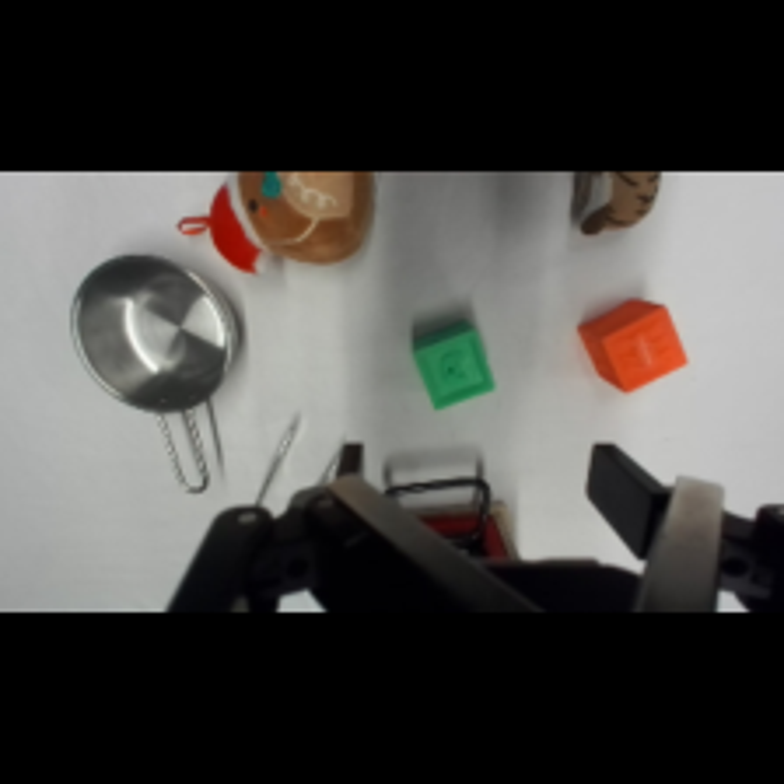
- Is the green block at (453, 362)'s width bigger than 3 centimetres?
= yes
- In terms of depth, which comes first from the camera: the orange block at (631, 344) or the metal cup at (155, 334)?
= orange block
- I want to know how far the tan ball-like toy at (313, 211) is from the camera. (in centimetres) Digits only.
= 29.2
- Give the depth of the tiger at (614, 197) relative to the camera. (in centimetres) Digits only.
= 30.7
